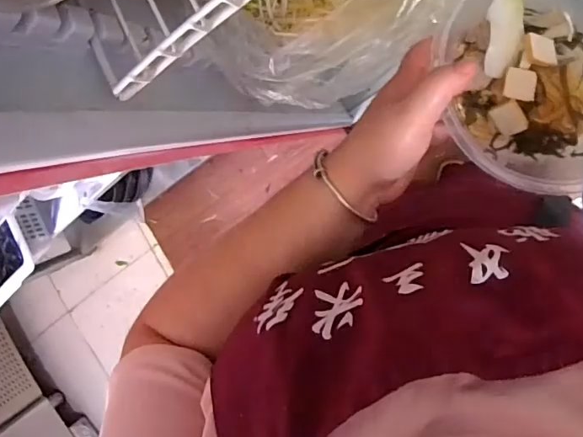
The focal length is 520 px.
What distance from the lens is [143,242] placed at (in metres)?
1.696

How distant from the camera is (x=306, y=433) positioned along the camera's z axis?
21.2 cm

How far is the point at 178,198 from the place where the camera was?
1562mm

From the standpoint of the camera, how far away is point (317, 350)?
0.246 meters
